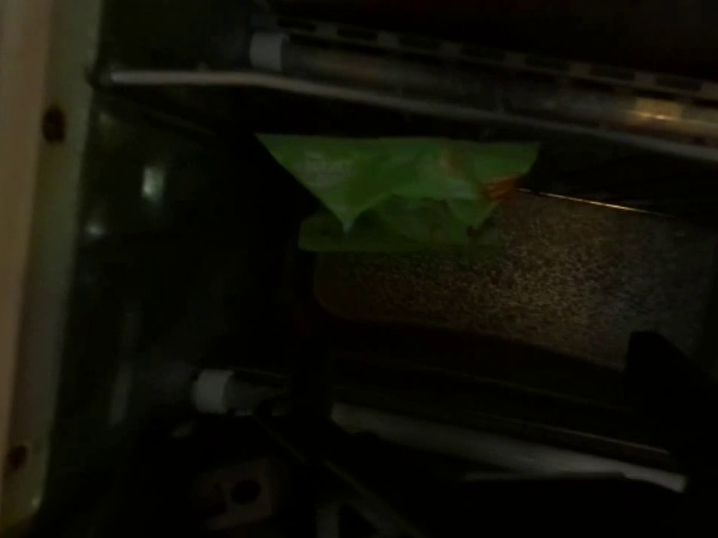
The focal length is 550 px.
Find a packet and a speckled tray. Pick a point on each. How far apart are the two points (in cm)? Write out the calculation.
Packet: at (393, 187), depth: about 14.9 cm
Speckled tray: at (588, 276), depth: about 30.8 cm
Gap in the image plane: about 11.5 cm
Depth gap = 30.8 - 14.9 = 15.9 cm
Distance = sqrt(gap in the image plane^2 + depth gap^2) = sqrt(11.5^2 + 15.9^2) = 19.6 cm
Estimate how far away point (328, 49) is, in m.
0.179
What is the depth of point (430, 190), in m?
0.148
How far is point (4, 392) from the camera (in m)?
0.100
